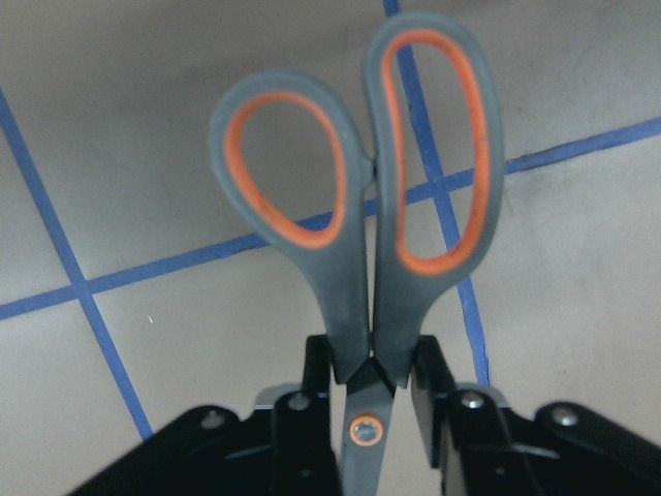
Prompt: What depth would a depth sensor at the camera report for the spot at pixel <66, 437>? Round it.
Response: It's 34 cm away.

Prompt: Let me check the distance from the spot at pixel <314, 220> to the spot at pixel <445, 184>. Round it.
Response: Roughly 9 cm in a straight line.

Prompt: Checking: how far is the spot at pixel <611, 100> from my camera right now? Round it.
Response: Depth: 28 cm.

Prompt: Can you tell how much farther the camera is from the spot at pixel <445, 184> than from the spot at pixel <352, 214>? Round it.
Response: It's 17 cm deeper.

